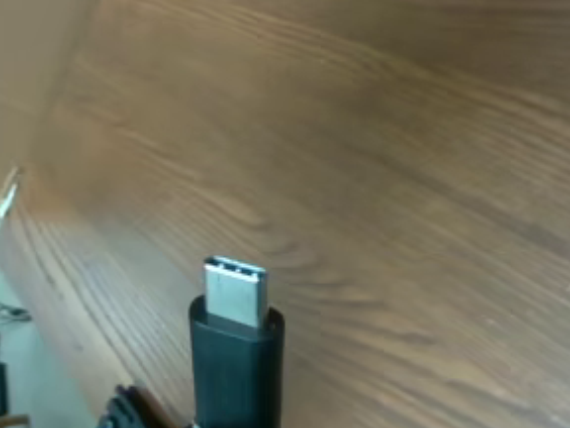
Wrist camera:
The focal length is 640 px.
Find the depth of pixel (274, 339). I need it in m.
About 0.085 m.
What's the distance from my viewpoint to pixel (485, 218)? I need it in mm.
About 411 mm.
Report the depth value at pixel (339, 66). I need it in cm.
About 52.4 cm.
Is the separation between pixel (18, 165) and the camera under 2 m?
Yep.
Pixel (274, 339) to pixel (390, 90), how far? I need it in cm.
About 42.2 cm.
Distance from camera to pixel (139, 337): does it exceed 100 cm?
Nope.
